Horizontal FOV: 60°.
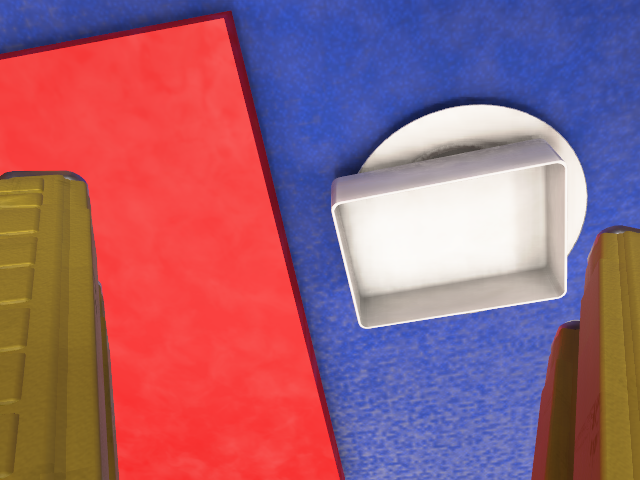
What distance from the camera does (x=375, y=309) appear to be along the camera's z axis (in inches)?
24.75

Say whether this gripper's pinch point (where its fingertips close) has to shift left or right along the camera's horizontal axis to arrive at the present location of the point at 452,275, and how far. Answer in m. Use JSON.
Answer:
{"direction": "right", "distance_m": 0.148}

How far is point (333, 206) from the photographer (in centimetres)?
53.0

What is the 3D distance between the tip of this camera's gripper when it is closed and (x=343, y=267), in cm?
52.2

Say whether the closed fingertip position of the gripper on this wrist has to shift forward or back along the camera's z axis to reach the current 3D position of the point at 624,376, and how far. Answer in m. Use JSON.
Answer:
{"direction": "back", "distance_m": 0.057}

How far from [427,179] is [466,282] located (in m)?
0.165

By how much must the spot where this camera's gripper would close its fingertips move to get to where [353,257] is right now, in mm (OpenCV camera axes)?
(33, 12, 479)

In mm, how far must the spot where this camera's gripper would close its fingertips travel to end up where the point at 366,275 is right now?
496

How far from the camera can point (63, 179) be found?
0.128 m

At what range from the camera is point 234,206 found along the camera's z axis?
0.583m

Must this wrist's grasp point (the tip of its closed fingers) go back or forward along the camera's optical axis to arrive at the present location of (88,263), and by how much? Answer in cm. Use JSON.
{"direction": "back", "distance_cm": 4.4}

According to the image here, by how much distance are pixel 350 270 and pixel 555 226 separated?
21.4cm

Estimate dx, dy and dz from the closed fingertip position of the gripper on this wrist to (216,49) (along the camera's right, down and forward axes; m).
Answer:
(-0.098, -0.179, 0.353)

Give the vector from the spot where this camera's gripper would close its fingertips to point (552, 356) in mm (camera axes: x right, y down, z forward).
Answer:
(57, 23, 1)

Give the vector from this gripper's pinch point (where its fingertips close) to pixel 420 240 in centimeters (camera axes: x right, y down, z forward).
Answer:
(10.7, -0.7, 46.7)

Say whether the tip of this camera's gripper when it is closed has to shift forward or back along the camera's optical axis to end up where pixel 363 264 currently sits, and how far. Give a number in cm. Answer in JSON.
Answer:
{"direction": "forward", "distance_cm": 48.5}

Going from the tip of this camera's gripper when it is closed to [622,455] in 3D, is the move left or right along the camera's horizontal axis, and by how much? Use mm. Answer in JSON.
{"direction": "right", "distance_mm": 37}

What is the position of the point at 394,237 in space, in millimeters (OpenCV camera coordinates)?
(82, -3, 612)

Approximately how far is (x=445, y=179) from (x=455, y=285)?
0.534ft

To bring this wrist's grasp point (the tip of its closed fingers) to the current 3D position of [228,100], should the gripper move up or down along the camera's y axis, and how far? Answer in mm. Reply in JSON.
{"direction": "up", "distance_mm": 139}
